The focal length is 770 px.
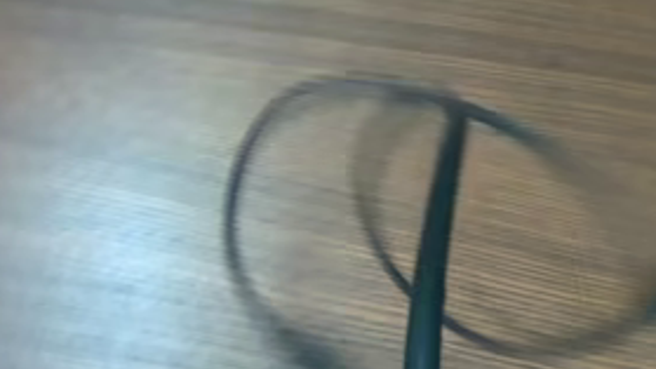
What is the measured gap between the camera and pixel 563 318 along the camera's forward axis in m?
0.319

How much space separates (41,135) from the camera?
0.357 meters

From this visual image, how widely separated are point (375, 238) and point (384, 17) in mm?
105

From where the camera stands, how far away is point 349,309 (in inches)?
12.86

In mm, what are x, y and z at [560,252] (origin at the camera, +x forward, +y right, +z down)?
(326, 103, 30)

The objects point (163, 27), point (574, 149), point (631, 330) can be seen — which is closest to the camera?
point (631, 330)

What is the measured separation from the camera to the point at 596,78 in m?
0.345

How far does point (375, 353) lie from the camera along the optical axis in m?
0.321

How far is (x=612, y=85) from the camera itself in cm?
34.3

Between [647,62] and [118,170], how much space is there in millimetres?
247

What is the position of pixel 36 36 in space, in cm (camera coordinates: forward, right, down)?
(36.9, -13.1, -6.7)

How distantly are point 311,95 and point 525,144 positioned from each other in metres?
0.100

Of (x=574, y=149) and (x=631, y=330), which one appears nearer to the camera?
(x=631, y=330)

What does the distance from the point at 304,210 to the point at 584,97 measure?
138 mm

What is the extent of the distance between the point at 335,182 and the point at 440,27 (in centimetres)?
8.9

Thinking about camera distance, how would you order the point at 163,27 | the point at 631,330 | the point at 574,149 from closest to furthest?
the point at 631,330 < the point at 574,149 < the point at 163,27

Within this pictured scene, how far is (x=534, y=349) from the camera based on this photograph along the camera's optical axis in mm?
316

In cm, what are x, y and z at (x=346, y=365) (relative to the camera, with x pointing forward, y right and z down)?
(32.1, 0.9, 7.6)

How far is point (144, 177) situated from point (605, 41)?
0.722 feet

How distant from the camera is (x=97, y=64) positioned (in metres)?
0.364

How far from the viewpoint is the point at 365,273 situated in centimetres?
33.0

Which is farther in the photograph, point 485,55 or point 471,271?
point 485,55

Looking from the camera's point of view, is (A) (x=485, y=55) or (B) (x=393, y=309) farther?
(A) (x=485, y=55)
